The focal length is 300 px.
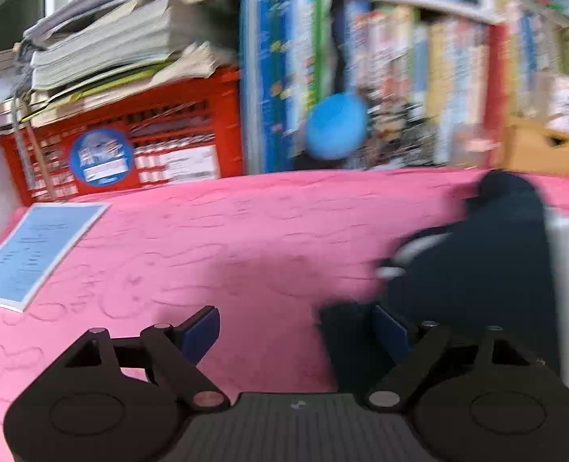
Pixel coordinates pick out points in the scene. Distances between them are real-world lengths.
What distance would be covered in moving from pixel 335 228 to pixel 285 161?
5.03 inches

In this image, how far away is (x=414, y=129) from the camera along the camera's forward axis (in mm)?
363

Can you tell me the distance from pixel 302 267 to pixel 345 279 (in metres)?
0.03

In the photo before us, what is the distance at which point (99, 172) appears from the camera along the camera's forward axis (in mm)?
321

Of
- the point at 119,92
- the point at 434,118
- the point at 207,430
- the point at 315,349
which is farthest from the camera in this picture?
the point at 434,118

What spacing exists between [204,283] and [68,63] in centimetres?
27.1

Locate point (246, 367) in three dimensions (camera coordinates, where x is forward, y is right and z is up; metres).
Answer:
(0.152, -0.022, -0.075)

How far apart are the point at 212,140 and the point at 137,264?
15.6cm

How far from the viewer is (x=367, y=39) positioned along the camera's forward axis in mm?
295

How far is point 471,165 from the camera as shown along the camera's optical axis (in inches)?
14.11

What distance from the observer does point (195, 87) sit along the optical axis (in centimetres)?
26.8

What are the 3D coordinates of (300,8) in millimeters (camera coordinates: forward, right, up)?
(255, 14, 238)

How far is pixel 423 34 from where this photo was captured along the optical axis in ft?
0.99

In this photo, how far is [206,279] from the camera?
211mm

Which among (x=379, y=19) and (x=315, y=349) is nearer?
(x=315, y=349)

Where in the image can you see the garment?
[478, 260]

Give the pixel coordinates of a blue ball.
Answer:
(334, 127)

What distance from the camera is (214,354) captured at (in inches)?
6.28

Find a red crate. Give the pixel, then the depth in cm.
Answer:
(138,148), 30.9 cm

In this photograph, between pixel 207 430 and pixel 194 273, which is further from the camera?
pixel 194 273
